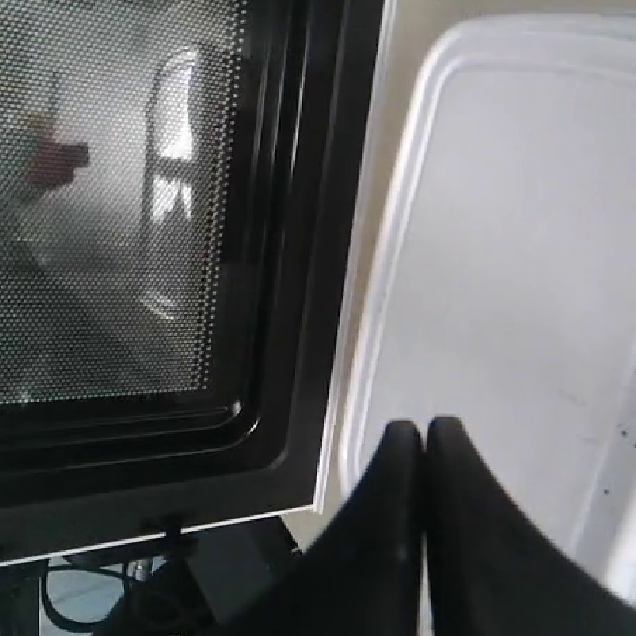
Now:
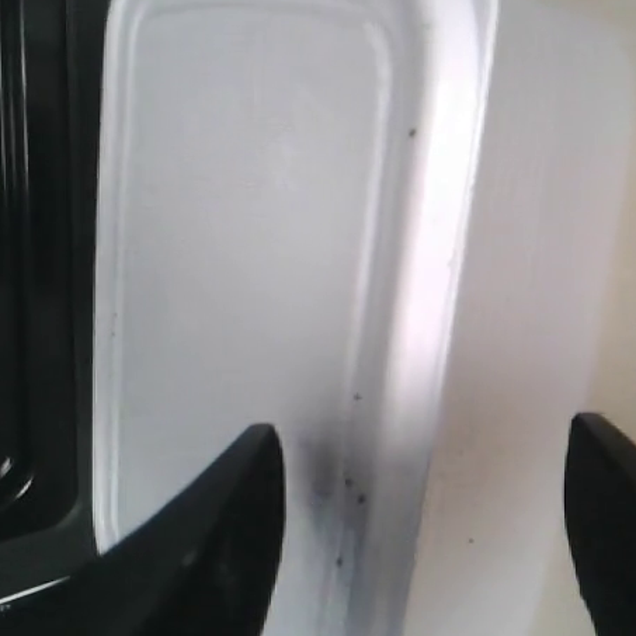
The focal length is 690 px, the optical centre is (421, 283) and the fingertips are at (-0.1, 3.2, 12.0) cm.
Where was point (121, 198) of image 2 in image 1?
[409, 203]
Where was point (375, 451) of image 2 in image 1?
out of view
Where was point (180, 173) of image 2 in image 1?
[478, 191]
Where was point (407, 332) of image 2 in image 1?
out of view
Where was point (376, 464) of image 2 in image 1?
out of view
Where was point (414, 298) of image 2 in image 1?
out of view
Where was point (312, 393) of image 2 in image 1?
[597, 368]
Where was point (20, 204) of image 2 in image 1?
[279, 195]
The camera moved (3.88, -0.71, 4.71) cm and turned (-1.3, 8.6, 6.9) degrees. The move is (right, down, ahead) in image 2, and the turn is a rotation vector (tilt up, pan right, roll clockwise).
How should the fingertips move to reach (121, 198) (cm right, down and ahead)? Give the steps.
Match in image 1: (409, 203)
Lens distortion: small
With the camera's turn undone = (409, 203) rotated by (1.3, -8.6, -6.9) degrees = (294, 194)
Parallax in x = 294 − 121 = 173 px
Pixels from centre = 294 − 421 = -127 px
Depth = (focal length × move right − pixels from centre × move ahead) / parallax = (690 × 3.88 − (-127) × 4.71) / 173 = (2677.2 − (-598.17)) / 173 = 3275.37 / 173 = 18.9 cm
Right of the camera = (x − centre x) × depth / focal length = (121 − 421) × 18.9 / 690 = -8.2 cm
Down from the camera = (y − centre y) × depth / focal length = (198 − 283) × 18.9 / 690 = -2.3 cm
Offset = (right, down, depth) − fingertips = (-8.2, -2.3, 18.9) − (-0.1, 3.2, 12.0) = (-8.1, -5.5, 6.9) cm
Would the fingertips close on that exact spot? no
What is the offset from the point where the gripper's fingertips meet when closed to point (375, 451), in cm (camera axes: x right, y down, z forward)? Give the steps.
Match in image 1: out of view, so can't triangulate
Depth ≈ 11.3 cm
Right of the camera = (x − centre x) × depth / focal length = (375 − 421) × 11.3 / 690 = -0.8 cm
Down from the camera = (y − centre y) × depth / focal length = (451 − 283) × 11.3 / 690 = 2.8 cm
Offset = (right, down, depth) − fingertips = (-0.8, 2.8, 11.3) − (-0.1, 3.2, 12.0) = (-0.7, -0.4, -0.7) cm
Would the fingertips close on that exact spot? yes
